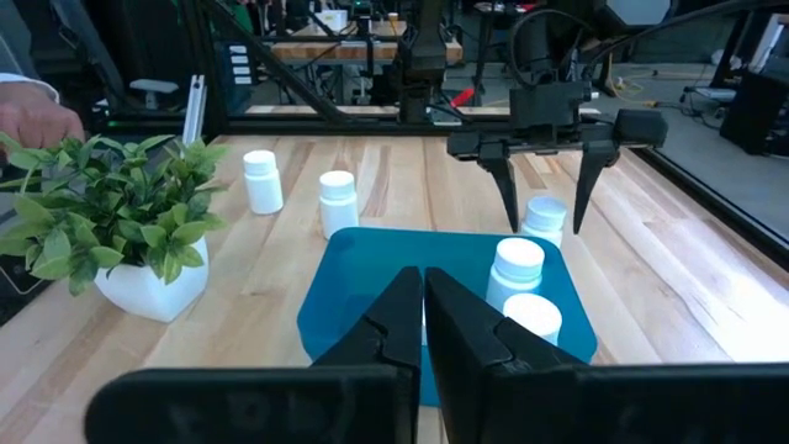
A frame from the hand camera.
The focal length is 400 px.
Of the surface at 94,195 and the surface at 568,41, the surface at 568,41 is higher.
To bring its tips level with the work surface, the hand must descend 18.4 centimeters.
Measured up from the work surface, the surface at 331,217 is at 3.1 centimeters.
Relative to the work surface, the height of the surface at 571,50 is 19.7 centimeters.
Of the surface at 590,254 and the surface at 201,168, the surface at 590,254 is lower.
